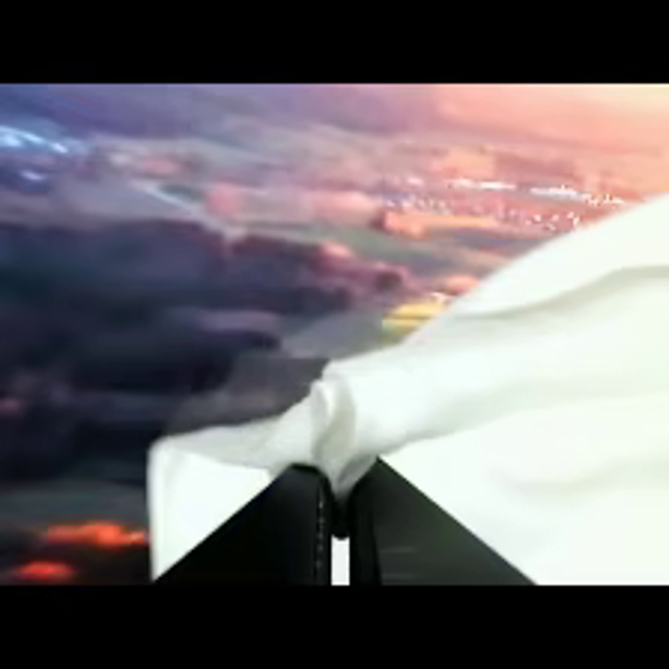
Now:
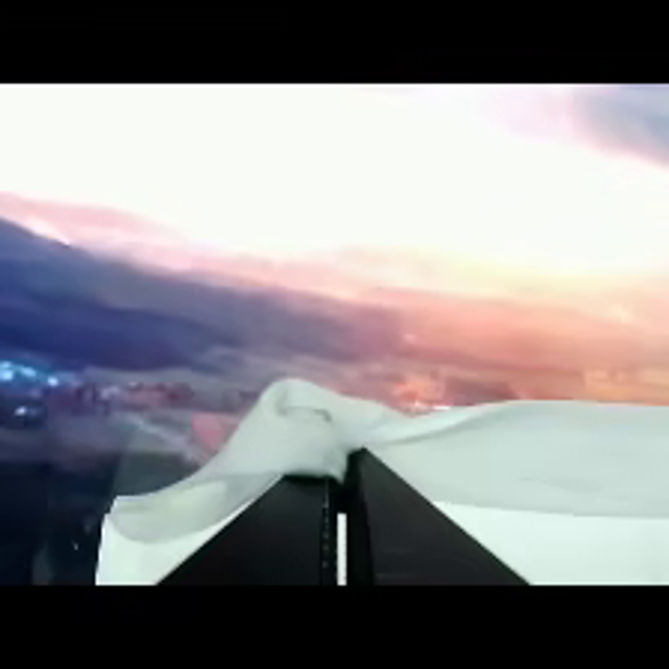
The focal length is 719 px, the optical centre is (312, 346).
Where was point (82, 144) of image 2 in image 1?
out of view
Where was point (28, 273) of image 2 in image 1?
out of view
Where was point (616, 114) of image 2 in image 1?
out of view
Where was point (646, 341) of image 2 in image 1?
out of view
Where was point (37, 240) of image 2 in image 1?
out of view
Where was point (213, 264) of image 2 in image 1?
out of view
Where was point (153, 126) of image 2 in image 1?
out of view
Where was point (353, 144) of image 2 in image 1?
out of view
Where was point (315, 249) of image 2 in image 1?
out of view
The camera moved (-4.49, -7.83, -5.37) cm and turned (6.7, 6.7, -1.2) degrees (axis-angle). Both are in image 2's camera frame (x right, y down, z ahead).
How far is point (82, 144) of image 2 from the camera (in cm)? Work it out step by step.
Same point in image 1: out of view, so can't triangulate
Estimated depth ≈ 35.9 cm
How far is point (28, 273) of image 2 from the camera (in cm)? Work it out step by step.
Same point in image 1: out of view, so can't triangulate
Estimated depth ≈ 34.3 cm
